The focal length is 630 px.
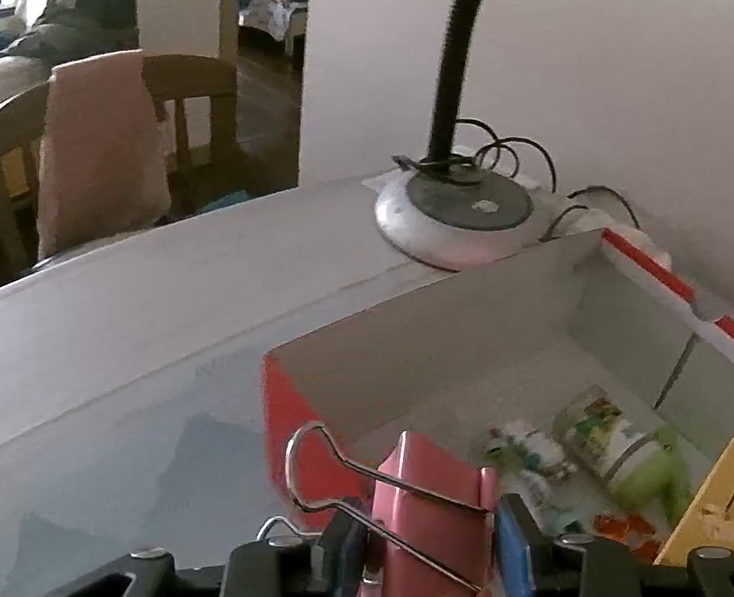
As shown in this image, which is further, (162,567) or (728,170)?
(728,170)

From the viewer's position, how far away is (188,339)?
454 millimetres

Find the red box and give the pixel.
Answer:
(303, 406)

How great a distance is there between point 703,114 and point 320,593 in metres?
0.62

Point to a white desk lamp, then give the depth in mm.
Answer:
(453, 206), 568 mm

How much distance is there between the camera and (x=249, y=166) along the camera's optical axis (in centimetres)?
219.5

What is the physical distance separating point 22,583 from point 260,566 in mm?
291

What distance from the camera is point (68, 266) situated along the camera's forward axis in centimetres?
51.3

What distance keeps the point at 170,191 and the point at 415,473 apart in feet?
3.17

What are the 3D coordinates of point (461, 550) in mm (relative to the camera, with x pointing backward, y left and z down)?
(-138, -22, 59)

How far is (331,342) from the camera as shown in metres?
0.33

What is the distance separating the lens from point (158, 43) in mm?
1766

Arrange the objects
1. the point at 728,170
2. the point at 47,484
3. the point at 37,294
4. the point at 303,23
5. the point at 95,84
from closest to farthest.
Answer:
the point at 47,484 → the point at 37,294 → the point at 728,170 → the point at 95,84 → the point at 303,23

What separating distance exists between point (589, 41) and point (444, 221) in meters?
0.30

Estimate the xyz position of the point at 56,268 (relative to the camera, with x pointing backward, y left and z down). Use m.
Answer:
(-0.508, 0.275, -0.031)

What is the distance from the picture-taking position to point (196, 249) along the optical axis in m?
0.54

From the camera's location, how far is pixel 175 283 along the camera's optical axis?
50.2cm

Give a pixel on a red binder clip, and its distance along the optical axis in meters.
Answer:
[424,540], 0.138 meters

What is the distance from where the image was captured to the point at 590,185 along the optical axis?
2.301 feet

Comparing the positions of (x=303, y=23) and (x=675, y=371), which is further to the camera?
(x=303, y=23)
